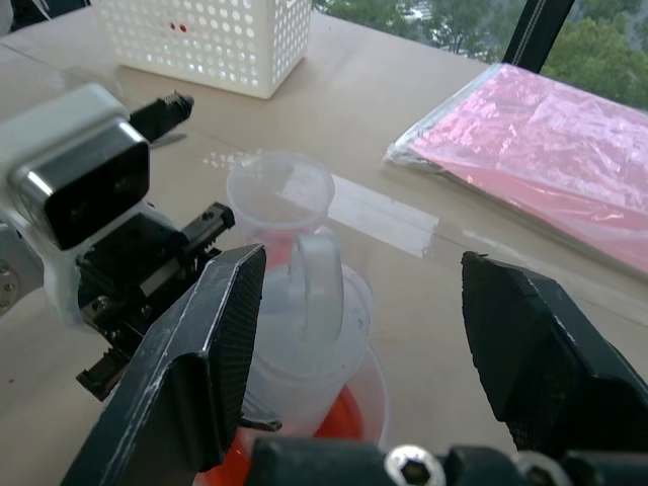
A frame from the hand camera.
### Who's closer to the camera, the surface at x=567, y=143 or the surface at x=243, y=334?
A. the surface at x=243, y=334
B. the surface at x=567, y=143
A

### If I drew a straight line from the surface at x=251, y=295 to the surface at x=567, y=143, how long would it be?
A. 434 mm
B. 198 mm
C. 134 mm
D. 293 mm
A

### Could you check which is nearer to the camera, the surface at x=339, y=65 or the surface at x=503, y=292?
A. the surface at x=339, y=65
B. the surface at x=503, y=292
B

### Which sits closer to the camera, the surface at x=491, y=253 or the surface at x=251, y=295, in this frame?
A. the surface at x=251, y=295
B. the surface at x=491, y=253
A

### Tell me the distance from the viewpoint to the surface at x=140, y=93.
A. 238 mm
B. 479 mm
B

